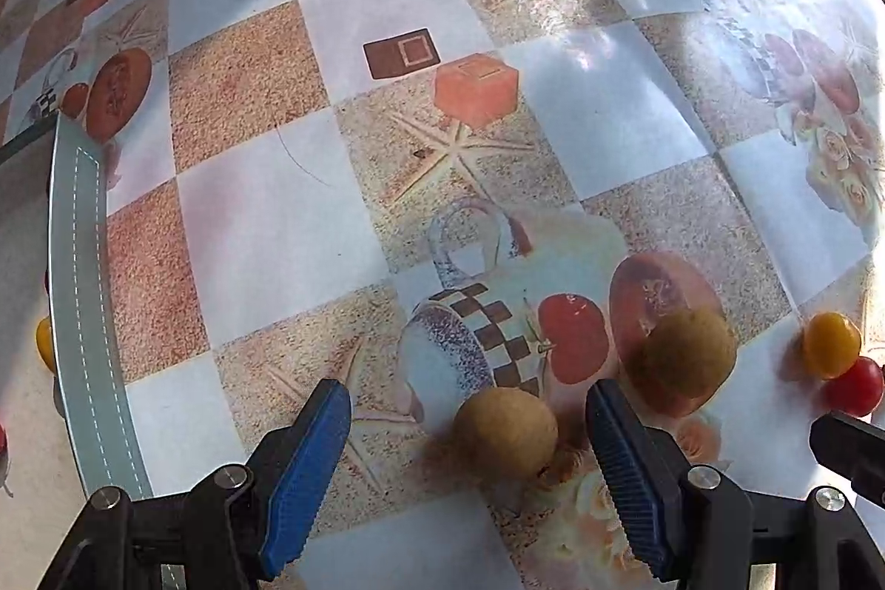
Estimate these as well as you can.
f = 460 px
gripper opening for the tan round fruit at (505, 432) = 2 centimeters
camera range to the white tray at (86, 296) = 11 centimeters
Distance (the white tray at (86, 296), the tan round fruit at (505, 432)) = 14 centimeters
